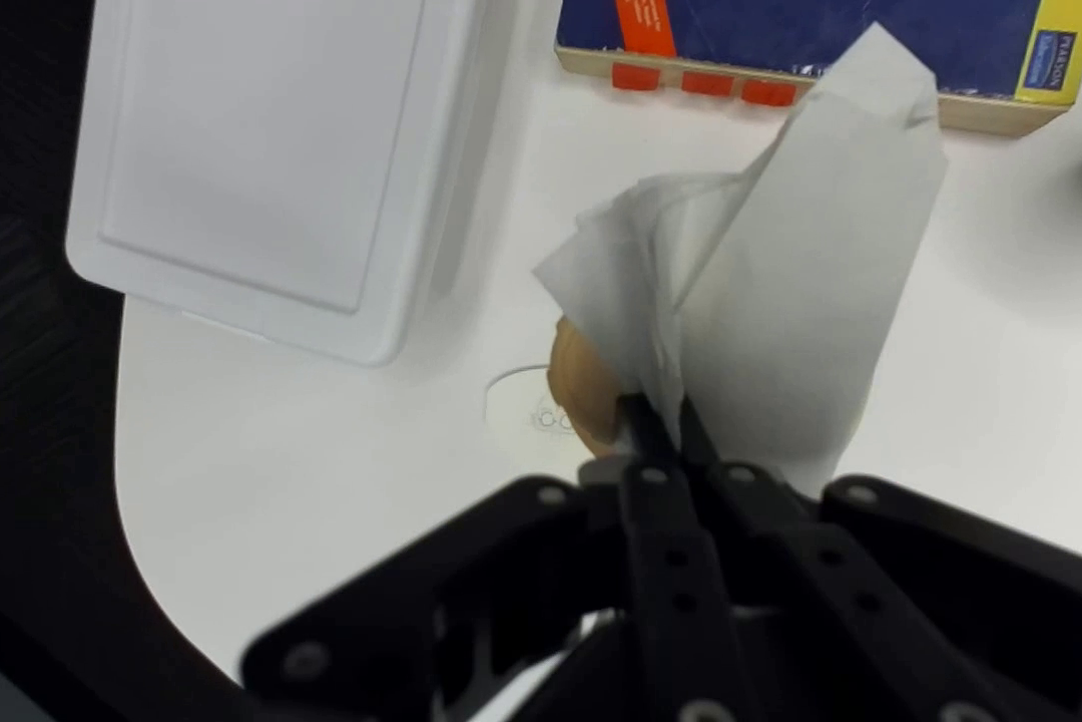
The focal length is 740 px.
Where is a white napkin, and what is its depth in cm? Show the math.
Location: (727, 279)
Endpoints: (647, 396), (944, 157)
Size in pixels = sqrt((944 - 647)**2 + (396 - 157)**2) = 381 px
True size ~ 8.4 cm
Distance = focal length * true size / size in pixels = 740 * 8.4 / 381 = 16.3 cm
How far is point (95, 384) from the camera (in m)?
1.551
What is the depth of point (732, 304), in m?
0.163
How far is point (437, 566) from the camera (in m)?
0.102
